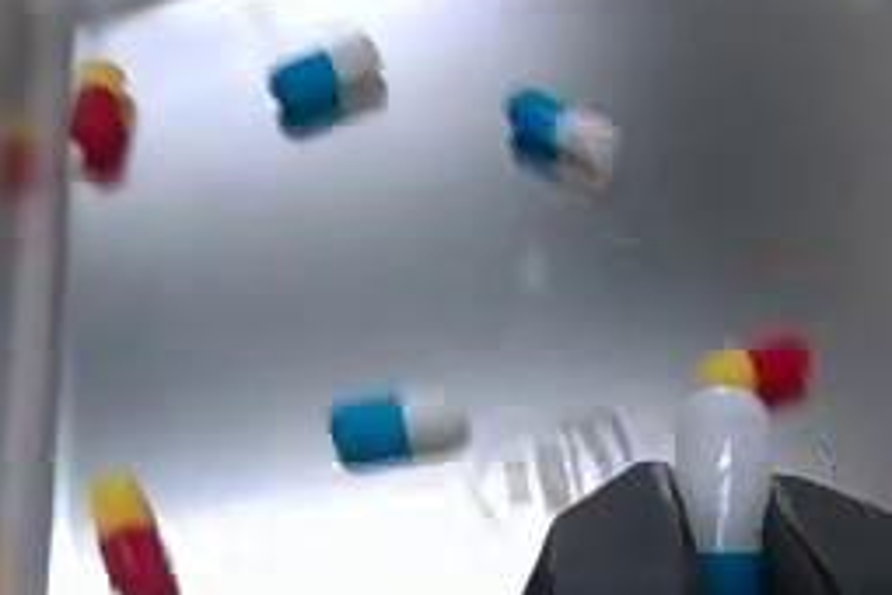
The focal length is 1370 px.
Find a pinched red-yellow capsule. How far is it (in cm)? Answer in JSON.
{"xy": [134, 554], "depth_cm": 18.6}
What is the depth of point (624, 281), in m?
0.22
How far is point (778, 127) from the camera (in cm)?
23.9
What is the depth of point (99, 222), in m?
0.23
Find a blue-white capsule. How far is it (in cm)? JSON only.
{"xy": [313, 89], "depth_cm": 23.9}
